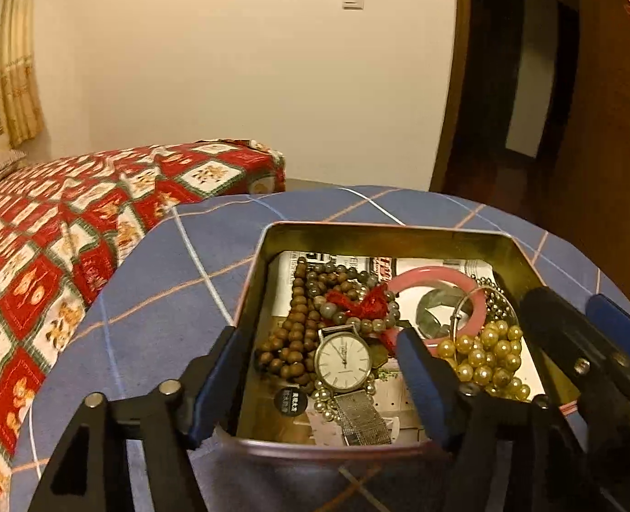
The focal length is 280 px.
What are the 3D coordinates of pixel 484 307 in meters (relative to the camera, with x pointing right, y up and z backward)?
(0.108, -0.033, -0.154)

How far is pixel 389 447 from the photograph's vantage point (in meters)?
0.085

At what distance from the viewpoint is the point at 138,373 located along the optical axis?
141mm

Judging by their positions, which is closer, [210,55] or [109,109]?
[210,55]

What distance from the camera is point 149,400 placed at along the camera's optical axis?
6.5cm

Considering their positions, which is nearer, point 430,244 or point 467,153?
point 430,244

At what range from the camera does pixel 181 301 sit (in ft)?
0.616

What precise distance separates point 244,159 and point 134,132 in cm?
152.3

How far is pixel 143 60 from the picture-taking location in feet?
3.494

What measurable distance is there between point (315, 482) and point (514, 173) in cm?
295.6

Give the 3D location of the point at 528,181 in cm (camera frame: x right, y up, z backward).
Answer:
(203.5, 71.7, -203.6)

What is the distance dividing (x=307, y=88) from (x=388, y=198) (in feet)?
3.491

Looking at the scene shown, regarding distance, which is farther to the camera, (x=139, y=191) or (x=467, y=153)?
(x=467, y=153)

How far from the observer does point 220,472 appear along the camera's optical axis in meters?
0.106

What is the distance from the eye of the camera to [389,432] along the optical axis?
12.4 centimetres

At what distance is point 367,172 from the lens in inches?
51.65

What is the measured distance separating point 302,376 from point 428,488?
3.73 inches

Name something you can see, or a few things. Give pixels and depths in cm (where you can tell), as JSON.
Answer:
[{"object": "wooden door", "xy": [625, 126]}, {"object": "pink bangle", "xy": [434, 279]}, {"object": "silver watch", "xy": [343, 359], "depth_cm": 13.7}, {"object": "red patterned quilt", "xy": [41, 240]}, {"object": "round table", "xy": [169, 290], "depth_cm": 19.3}, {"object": "gold bead bracelet", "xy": [488, 361]}]
